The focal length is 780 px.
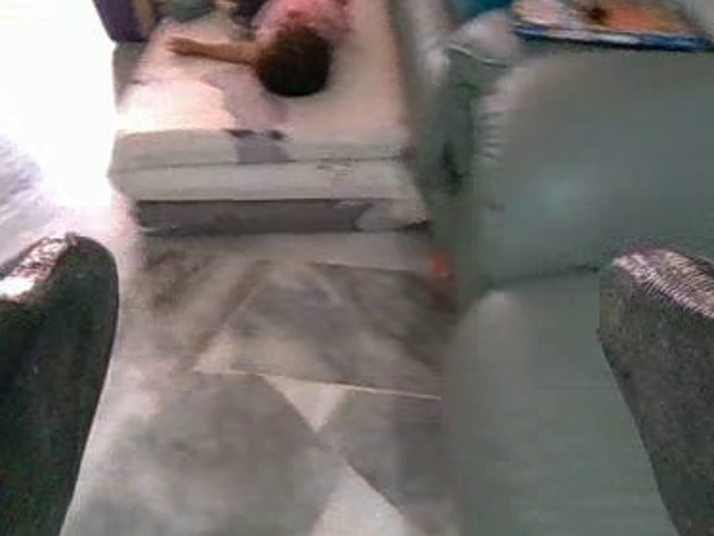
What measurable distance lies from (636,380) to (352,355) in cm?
118.9

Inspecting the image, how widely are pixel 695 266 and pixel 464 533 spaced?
629 mm

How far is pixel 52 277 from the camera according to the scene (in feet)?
0.279

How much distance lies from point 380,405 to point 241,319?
0.991ft

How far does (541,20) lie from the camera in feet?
2.889

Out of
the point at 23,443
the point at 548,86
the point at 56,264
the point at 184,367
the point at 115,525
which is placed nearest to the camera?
the point at 23,443

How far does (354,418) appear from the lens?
1.180m

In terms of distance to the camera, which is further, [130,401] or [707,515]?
[130,401]

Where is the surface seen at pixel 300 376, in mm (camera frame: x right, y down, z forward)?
(-92, 171, 1244)

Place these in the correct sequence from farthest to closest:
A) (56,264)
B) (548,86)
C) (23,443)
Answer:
(548,86) → (56,264) → (23,443)

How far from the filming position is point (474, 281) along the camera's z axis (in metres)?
0.827

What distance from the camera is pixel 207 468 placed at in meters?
1.115

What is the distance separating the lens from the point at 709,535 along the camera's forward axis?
83mm

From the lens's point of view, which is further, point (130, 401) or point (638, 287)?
point (130, 401)

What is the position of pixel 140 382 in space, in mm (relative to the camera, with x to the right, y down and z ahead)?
(-350, 183, 1241)

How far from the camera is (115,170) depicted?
1458 mm

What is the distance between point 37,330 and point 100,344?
22 mm

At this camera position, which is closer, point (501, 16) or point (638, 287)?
point (638, 287)

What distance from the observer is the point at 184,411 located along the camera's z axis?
1.195 m

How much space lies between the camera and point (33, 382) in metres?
0.070

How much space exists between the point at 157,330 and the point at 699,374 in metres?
1.305

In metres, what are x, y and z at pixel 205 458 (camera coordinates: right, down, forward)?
(-0.221, 0.274, 1.126)
